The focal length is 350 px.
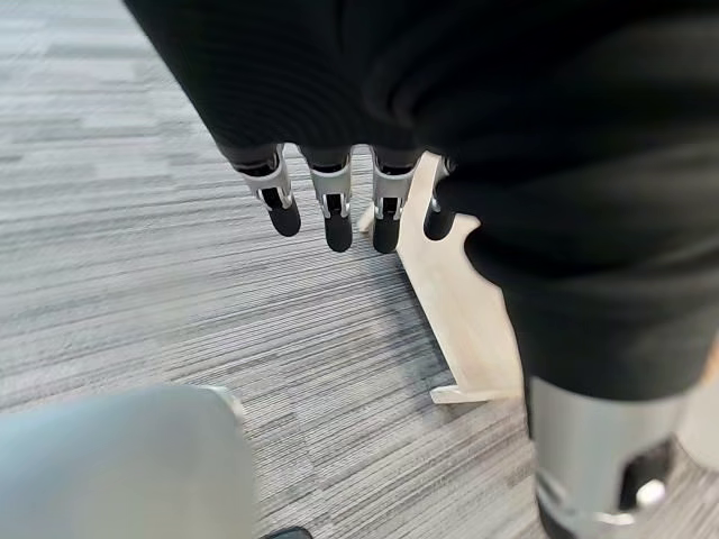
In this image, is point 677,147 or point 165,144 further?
point 165,144

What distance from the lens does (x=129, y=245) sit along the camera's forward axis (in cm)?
57.0

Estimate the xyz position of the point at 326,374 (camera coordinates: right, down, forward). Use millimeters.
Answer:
(-71, 147, 617)

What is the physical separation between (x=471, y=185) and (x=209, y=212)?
2.169 feet

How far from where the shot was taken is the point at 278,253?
0.655m

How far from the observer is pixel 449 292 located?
0.561 m

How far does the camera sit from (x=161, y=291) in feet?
1.853

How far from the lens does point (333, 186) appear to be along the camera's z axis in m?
0.145

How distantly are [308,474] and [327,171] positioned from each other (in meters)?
0.548

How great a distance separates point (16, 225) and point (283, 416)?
19.49 inches

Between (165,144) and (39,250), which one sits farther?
(165,144)

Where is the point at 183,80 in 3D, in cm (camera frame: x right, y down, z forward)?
(-3.6, -4.2, 6.9)

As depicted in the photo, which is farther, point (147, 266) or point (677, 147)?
point (147, 266)

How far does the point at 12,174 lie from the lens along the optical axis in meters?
0.541

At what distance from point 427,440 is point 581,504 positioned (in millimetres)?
628

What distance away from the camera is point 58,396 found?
47.9cm

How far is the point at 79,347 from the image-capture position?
0.504 m

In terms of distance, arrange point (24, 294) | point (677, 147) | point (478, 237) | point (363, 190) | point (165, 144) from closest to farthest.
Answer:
1. point (677, 147)
2. point (478, 237)
3. point (24, 294)
4. point (165, 144)
5. point (363, 190)

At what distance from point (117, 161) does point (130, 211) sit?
0.099 metres

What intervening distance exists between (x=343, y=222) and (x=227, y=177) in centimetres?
58.4

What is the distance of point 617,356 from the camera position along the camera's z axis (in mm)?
53

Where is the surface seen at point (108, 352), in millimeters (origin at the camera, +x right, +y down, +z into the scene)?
(-377, 89, 516)

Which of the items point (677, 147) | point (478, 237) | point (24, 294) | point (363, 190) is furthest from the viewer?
point (363, 190)
